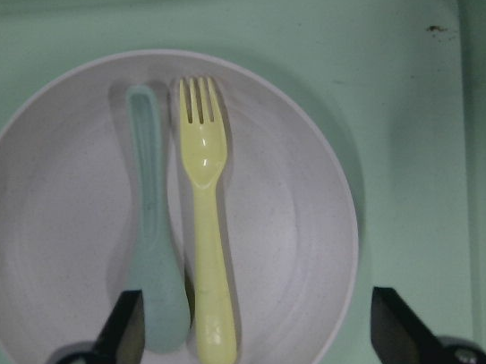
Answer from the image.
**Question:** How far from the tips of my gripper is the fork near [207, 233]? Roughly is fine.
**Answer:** About 3 inches.

